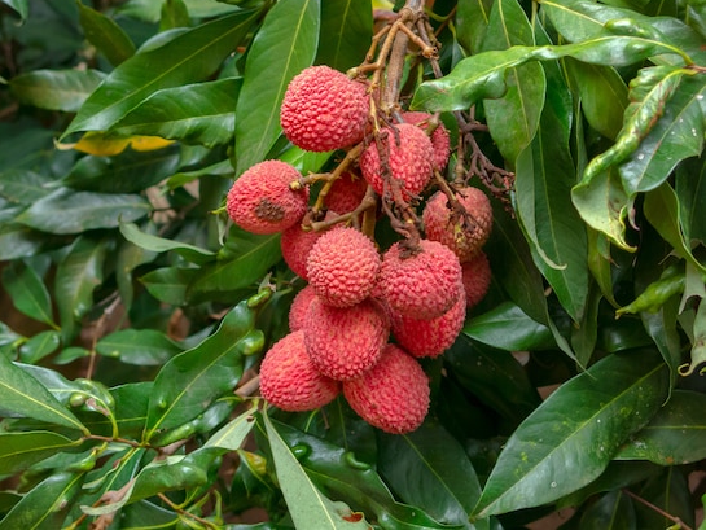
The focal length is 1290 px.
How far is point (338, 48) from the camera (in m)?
0.587
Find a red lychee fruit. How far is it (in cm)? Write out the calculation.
Location: (391, 393)
Opposite edges: (365, 420), (419, 364)
Span in pixels = sqrt((419 - 365)^2 + (420 - 364)^2) = 78 px
Real span ≈ 3.0 cm
Depth = focal length * real span / span in pixels = 1290 * 3.0 / 78 = 49.6 cm
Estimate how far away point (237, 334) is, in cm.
55.7
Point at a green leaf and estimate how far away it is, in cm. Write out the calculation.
Location: (575, 432)
Opposite edges: (477, 515), (660, 360)
Span in pixels = sqrt((660 - 477)^2 + (515 - 360)^2) = 240 px
Real span ≈ 9.5 cm
Depth = focal length * real span / span in pixels = 1290 * 9.5 / 240 = 51.1 cm
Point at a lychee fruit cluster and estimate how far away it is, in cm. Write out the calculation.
Location: (346, 255)
Opposite edges: (349, 77), (377, 426)
Span in pixels = sqrt((377 - 349)^2 + (426 - 77)^2) = 350 px
Real span ≈ 13.6 cm
Depth = focal length * real span / span in pixels = 1290 * 13.6 / 350 = 50.1 cm
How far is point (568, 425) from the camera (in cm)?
51.1
